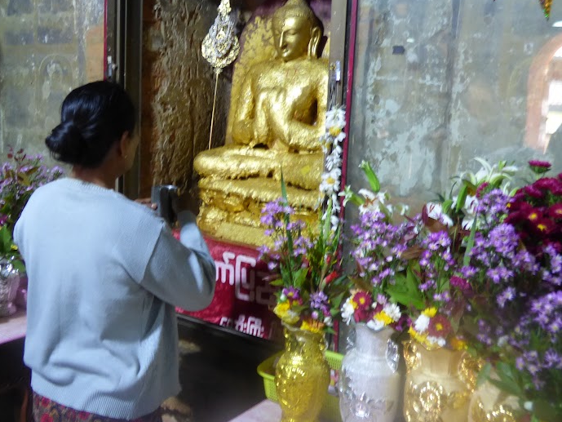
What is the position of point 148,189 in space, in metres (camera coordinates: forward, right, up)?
(3.46, -0.72, 0.11)

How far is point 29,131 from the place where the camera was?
3641 mm

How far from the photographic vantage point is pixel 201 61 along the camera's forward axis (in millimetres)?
3760

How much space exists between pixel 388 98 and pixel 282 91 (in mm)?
1445

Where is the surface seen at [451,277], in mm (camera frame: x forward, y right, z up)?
(1368, 352, -136)

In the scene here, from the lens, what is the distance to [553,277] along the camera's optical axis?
125cm

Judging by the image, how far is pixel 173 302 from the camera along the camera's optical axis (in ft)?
5.00

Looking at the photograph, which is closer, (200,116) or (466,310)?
(466,310)

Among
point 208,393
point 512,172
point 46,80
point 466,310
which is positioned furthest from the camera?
point 46,80

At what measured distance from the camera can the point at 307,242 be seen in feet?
5.52

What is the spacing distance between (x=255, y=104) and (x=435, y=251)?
247cm

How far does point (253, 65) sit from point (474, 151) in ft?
6.68

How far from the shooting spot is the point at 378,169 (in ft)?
7.46

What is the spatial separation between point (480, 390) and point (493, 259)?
0.30 meters

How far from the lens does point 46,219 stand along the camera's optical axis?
148 cm

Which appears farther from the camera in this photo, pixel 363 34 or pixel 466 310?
pixel 363 34

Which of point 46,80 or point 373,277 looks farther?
point 46,80

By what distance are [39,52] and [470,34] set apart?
8.16ft

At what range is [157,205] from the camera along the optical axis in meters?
1.81

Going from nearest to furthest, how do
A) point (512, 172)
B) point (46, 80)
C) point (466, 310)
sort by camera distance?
point (466, 310), point (512, 172), point (46, 80)

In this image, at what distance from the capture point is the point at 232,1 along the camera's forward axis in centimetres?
385

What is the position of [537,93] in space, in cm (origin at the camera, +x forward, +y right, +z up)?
(198, 77, 36)

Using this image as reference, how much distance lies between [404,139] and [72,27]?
2.04 meters
